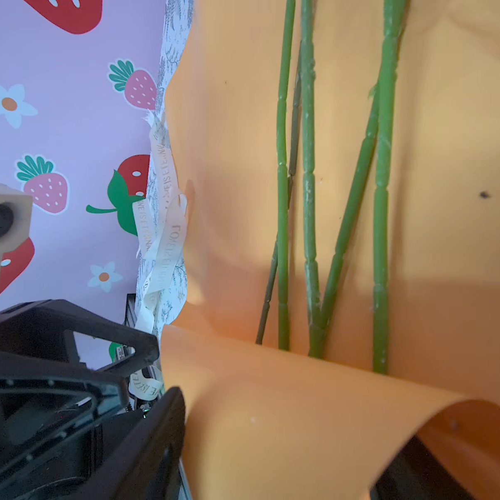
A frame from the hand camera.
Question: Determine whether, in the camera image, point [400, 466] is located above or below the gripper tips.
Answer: Below

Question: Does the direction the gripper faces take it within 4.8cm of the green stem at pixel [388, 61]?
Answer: No

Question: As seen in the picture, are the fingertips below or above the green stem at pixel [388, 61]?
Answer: Below

